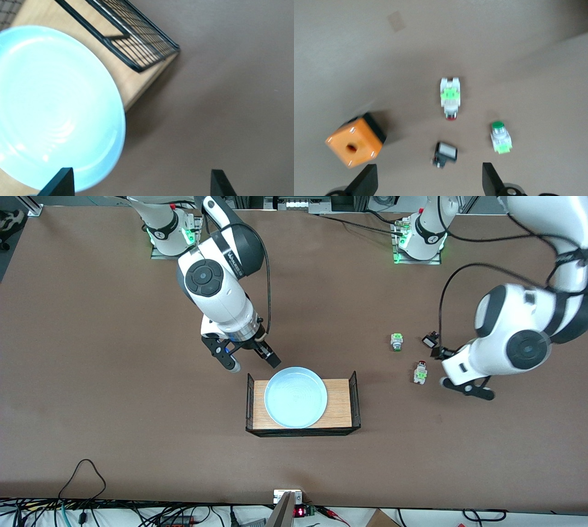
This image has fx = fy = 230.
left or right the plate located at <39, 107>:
Left
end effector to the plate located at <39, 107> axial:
0.109 m
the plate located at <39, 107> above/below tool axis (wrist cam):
0.027 m up
